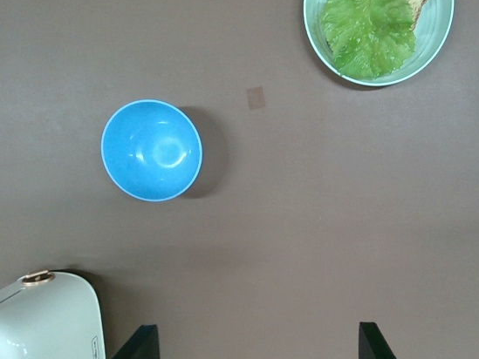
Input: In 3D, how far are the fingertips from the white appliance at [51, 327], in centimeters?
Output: Approximately 40.2 cm.
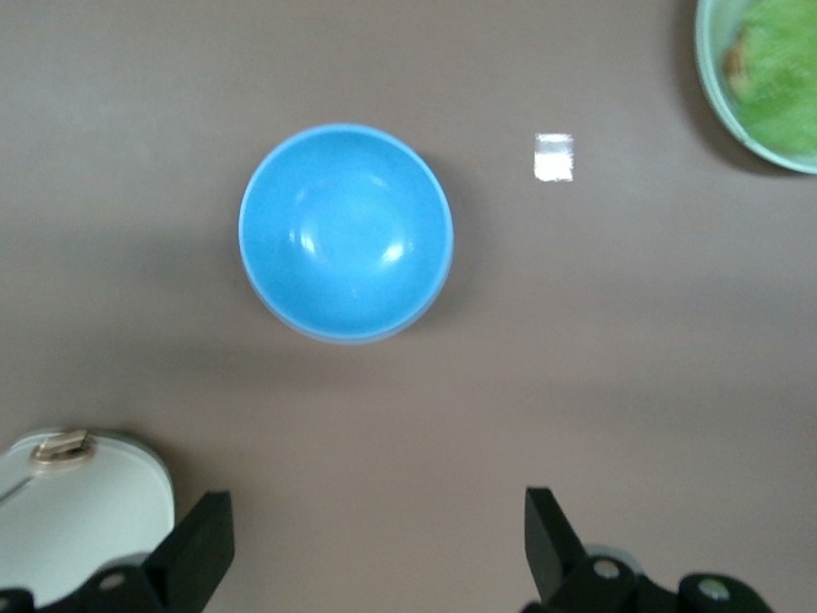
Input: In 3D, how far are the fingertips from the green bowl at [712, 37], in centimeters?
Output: Approximately 34.7 cm.
